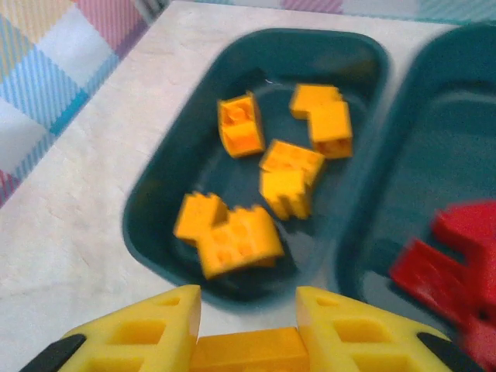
Side to side, the width of the yellow brick at pixel (236, 244) is about 0.061 metres.
Between the teal bin at pixel (266, 62) and the yellow brick at pixel (236, 244), the one that lies farther from the camera is the teal bin.
A string stretched from the teal bin at pixel (266, 62) to the yellow brick at pixel (236, 244) would measure 0.195 metres.
